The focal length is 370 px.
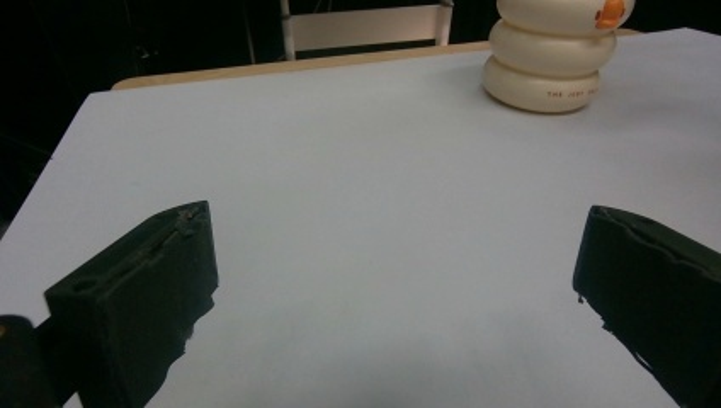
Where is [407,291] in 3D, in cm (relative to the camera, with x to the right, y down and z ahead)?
(2.2, 4.2, 17.8)

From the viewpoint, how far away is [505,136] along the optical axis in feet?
0.965

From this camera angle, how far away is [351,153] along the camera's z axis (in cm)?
27.4

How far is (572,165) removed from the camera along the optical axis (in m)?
0.263

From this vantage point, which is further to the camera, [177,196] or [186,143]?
[186,143]

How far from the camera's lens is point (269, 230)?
211 millimetres

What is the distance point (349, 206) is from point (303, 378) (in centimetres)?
10.7

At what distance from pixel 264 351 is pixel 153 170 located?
0.558 ft

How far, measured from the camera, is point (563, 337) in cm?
15.9

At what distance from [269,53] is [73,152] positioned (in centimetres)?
151.4

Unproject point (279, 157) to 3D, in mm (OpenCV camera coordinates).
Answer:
(-59, -35, 271)

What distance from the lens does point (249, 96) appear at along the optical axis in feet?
1.165

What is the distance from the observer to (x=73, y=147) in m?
0.283

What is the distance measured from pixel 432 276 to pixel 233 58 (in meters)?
1.662

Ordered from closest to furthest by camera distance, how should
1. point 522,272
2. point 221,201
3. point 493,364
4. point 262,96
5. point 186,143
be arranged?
1. point 493,364
2. point 522,272
3. point 221,201
4. point 186,143
5. point 262,96

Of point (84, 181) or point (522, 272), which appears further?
point (84, 181)

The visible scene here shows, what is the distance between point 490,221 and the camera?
0.710 ft
